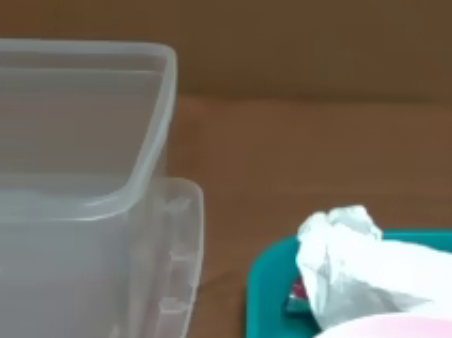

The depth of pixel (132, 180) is 11.1 inches.
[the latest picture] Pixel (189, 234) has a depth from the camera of 16.5 inches.
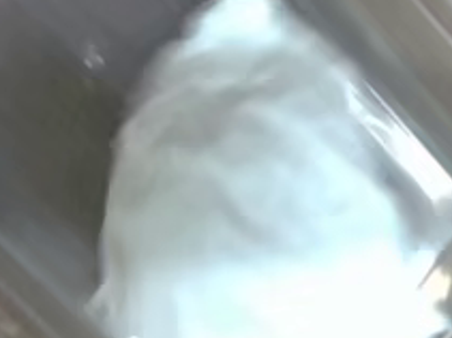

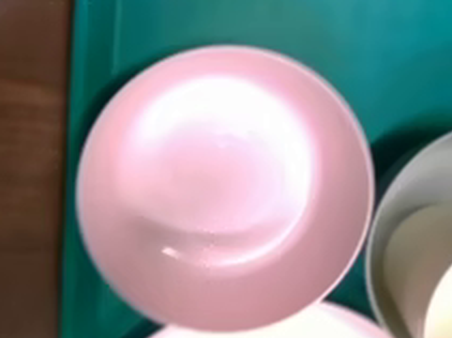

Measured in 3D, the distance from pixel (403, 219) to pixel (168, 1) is 5.9 inches.
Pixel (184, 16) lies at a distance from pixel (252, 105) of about 2.0 inches.
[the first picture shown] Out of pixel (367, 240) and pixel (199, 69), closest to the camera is pixel (367, 240).
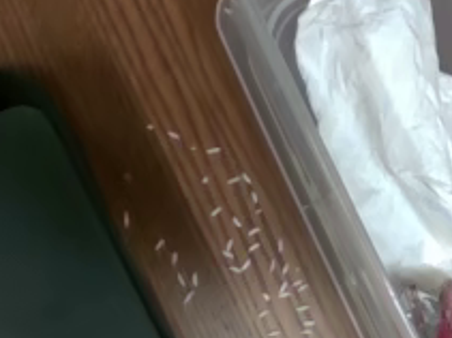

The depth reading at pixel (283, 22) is 14.2 inches.
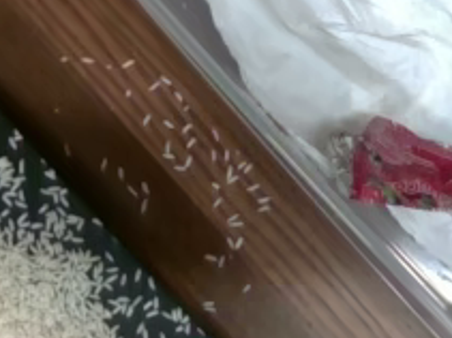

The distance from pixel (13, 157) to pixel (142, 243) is 3.1 inches.
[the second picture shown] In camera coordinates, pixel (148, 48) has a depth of 12.2 inches.
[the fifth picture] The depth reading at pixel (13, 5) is 15.0 inches.
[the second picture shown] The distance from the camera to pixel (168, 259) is 11.5 inches.
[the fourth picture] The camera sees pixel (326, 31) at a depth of 13.5 inches.
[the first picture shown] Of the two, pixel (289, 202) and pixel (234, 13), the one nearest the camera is pixel (289, 202).
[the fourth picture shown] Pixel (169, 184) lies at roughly 14.0 inches from the camera.
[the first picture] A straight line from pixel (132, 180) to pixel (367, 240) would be 5.0 inches long.
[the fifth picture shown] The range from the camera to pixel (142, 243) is 14.6 inches.
